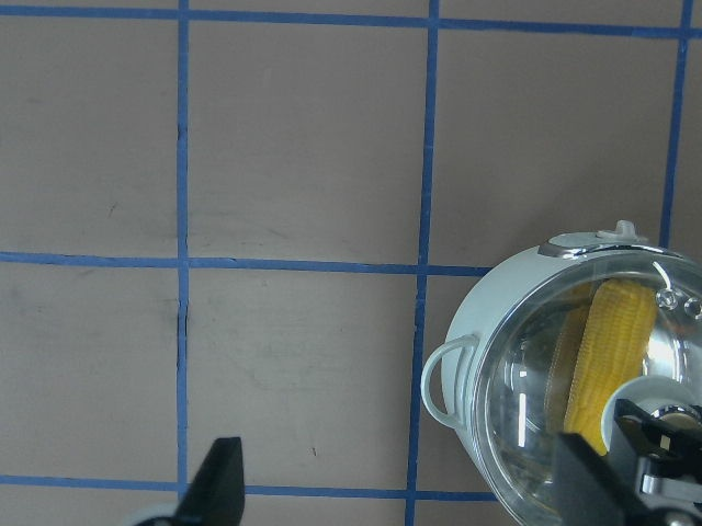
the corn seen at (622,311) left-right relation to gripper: right
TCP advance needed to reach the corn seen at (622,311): 0.261 m
